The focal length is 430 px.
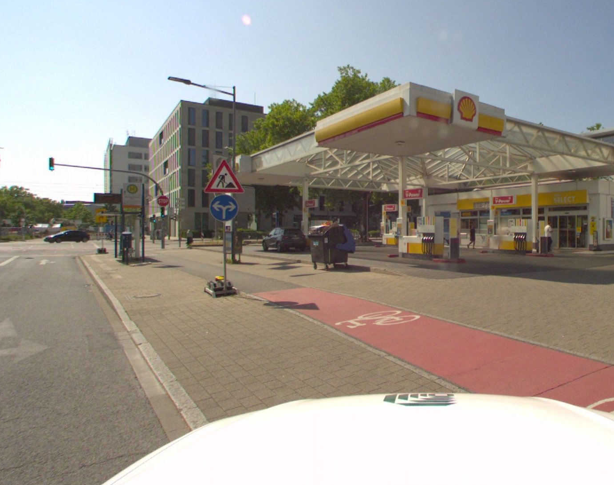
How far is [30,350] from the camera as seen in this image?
22.0 feet

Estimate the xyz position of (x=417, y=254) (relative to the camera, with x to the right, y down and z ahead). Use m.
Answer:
(5.19, 0.58, 19.39)

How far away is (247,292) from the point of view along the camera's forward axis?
34.7 feet

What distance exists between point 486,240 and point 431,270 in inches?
696

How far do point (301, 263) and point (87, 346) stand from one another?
11295mm

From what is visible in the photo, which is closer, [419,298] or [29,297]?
[419,298]

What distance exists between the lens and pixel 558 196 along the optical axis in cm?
2425

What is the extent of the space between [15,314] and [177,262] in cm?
1225

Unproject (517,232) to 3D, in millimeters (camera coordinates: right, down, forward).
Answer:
(11520, -501, 21707)

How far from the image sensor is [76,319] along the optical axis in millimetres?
9036

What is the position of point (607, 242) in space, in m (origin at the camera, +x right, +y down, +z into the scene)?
(18.17, 0.04, 22.72)

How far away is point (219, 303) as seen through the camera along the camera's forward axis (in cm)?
970

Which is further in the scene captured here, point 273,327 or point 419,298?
point 419,298

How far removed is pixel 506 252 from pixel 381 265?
10519 millimetres

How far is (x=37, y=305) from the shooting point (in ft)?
35.7

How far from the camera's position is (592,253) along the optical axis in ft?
67.6

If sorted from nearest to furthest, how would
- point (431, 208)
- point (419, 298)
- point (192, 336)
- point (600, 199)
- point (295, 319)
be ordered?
point (192, 336), point (295, 319), point (419, 298), point (600, 199), point (431, 208)

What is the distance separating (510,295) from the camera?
786cm

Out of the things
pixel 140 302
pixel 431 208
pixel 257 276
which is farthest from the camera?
pixel 431 208

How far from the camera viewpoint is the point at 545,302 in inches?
279

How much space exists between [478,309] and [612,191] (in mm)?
22554

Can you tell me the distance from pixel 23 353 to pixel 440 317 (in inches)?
220

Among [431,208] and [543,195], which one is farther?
[431,208]
